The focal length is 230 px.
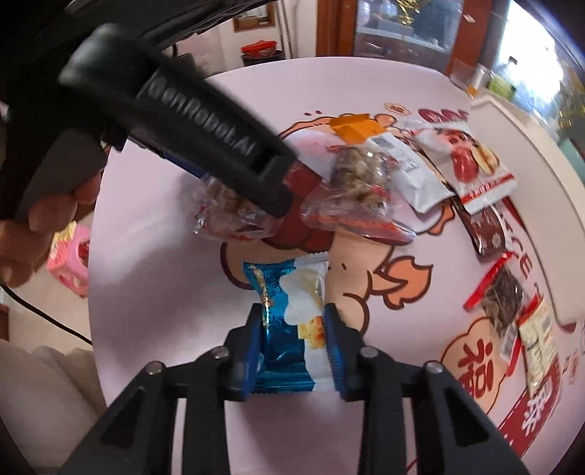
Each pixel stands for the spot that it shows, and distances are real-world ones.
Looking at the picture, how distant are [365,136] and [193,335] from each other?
211mm

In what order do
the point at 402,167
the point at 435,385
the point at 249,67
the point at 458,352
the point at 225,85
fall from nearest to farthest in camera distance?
the point at 435,385
the point at 458,352
the point at 402,167
the point at 225,85
the point at 249,67

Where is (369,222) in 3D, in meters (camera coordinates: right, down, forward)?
(0.049, -0.018, 0.137)

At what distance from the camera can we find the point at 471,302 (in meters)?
0.12

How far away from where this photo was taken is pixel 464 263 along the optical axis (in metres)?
0.14

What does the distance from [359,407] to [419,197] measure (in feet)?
0.51

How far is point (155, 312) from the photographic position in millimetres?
131

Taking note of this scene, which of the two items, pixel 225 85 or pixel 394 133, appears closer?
pixel 394 133

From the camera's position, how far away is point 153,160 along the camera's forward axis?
0.664 feet

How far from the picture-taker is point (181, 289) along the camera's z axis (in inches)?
5.42

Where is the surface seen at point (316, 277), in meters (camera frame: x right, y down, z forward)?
(0.012, 0.014, 0.118)

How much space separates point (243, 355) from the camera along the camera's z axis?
0.08 meters

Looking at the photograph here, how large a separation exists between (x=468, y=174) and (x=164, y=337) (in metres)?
0.27

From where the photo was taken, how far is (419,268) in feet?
0.46

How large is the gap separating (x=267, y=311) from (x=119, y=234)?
0.537ft

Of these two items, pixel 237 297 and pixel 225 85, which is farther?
pixel 225 85

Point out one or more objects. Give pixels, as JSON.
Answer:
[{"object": "pink box", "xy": [70, 256]}, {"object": "clear bag", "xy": [227, 212]}]

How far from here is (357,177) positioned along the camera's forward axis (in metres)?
0.14
